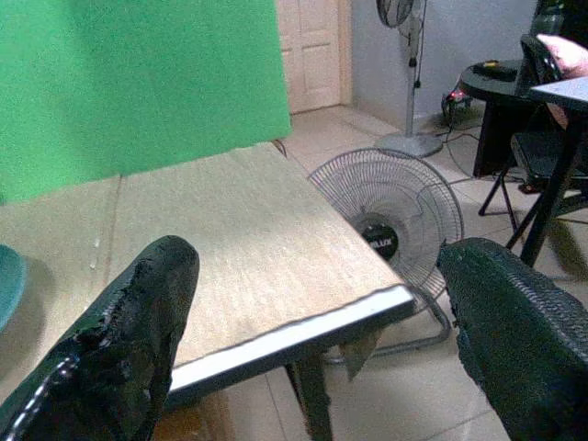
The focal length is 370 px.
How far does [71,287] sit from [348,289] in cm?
23.3

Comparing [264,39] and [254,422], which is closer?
[264,39]

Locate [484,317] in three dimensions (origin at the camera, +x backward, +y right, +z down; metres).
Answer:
(-0.079, 0.041, 0.021)

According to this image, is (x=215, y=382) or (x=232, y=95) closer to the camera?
(x=215, y=382)

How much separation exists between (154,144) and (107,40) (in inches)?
5.08

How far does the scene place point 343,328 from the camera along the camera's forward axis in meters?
0.249

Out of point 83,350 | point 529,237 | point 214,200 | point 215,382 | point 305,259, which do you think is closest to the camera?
point 83,350

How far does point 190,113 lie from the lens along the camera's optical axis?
48.3cm

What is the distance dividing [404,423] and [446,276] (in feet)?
2.927

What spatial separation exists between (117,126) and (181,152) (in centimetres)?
8.3

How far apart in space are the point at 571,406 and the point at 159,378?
73 mm

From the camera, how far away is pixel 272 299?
0.895 ft

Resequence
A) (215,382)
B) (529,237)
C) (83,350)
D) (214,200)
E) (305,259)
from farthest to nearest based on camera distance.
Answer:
(529,237) → (214,200) → (305,259) → (215,382) → (83,350)

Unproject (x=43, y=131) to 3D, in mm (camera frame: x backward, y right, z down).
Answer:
(-443, -300, -103)

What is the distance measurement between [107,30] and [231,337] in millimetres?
372

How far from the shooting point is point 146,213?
0.408m

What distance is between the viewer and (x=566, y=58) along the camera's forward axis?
0.936 m

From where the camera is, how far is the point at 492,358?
0.076 metres

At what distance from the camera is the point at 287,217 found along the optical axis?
1.198ft

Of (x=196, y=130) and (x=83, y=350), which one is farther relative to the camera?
(x=196, y=130)

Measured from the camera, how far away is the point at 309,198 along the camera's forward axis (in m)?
0.390

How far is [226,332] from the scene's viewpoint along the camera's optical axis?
0.253 meters

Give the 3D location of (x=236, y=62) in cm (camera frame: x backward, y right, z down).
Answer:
(-46.8, -7.3, -19.7)
